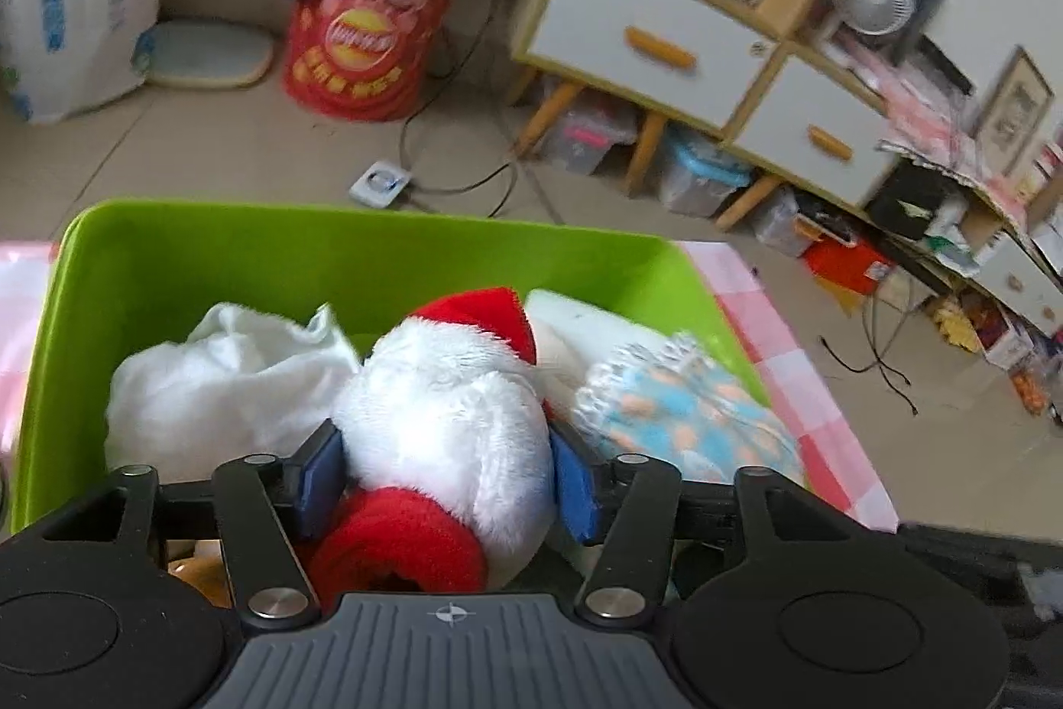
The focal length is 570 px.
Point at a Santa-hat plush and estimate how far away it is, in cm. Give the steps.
Pixel: (441, 419)
Endpoints: (345, 453), (547, 434)
Size in the image = √((547 - 345)² + (453 - 434)²) = 203 px
Actual size ≈ 4.5 cm
Depth = focal length × actual size / size in the image = 570 × 4.5 / 203 = 12.6 cm
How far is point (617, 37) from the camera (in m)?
0.747
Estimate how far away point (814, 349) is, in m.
0.919
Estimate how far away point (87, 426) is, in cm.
14.2
